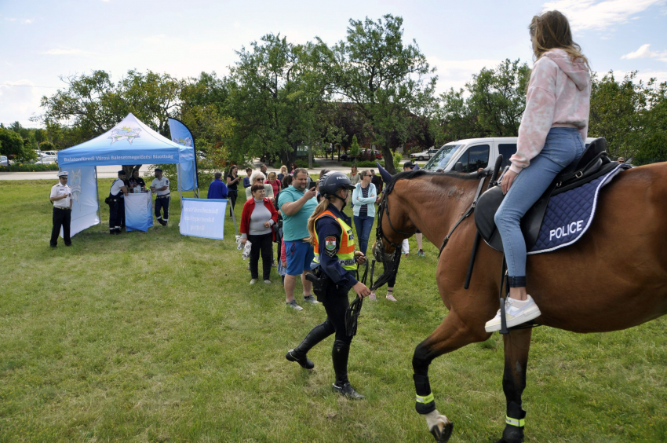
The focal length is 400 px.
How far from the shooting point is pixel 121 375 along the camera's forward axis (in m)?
4.45

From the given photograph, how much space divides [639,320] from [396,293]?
15.6 feet

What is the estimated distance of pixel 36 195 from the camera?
826 inches

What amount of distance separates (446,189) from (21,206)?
20030 mm

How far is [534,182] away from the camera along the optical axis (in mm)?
2594

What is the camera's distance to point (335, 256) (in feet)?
11.9

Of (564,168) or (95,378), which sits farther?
(95,378)

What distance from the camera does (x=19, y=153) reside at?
48.9 metres

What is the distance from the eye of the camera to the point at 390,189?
4.16 meters

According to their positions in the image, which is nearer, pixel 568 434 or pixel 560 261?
pixel 560 261

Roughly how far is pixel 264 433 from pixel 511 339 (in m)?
2.17

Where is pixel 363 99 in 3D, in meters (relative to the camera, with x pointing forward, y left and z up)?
(26.08, -1.95, 7.89)

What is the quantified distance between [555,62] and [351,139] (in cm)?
4938

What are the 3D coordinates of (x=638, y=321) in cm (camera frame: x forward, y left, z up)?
(246, -186, -61)

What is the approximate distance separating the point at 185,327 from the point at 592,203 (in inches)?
204

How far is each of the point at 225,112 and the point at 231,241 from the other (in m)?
17.8

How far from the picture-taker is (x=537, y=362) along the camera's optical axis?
4586mm

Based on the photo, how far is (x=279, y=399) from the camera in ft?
13.0

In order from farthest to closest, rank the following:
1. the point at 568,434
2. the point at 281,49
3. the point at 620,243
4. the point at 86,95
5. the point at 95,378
the point at 281,49
the point at 86,95
the point at 95,378
the point at 568,434
the point at 620,243

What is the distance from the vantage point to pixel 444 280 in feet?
10.1

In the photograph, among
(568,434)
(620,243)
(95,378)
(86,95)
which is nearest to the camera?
(620,243)

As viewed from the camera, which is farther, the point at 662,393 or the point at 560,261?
the point at 662,393

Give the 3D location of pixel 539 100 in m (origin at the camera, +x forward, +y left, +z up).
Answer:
(2.57, -1.31, 0.77)
